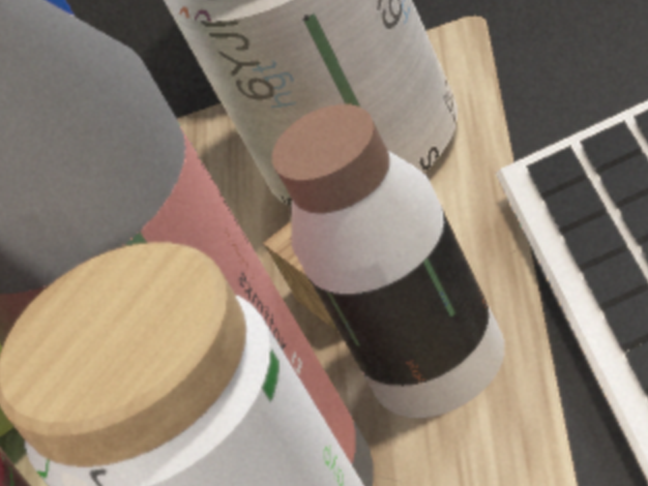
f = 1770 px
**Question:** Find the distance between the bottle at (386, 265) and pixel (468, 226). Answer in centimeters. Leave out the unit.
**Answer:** 10.0

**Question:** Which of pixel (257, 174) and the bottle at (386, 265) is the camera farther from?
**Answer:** pixel (257, 174)

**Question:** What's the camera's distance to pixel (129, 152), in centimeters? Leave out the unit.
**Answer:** 41.9

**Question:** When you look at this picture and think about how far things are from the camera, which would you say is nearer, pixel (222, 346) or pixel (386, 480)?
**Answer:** pixel (222, 346)

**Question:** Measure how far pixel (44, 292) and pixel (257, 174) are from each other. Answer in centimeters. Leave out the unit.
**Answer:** 24.6

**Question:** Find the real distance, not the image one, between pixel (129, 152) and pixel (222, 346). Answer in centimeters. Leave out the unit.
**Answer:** 6.3

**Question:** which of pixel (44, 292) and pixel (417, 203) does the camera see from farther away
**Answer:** pixel (417, 203)

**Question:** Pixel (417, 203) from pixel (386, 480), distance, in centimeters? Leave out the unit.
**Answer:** 8.5

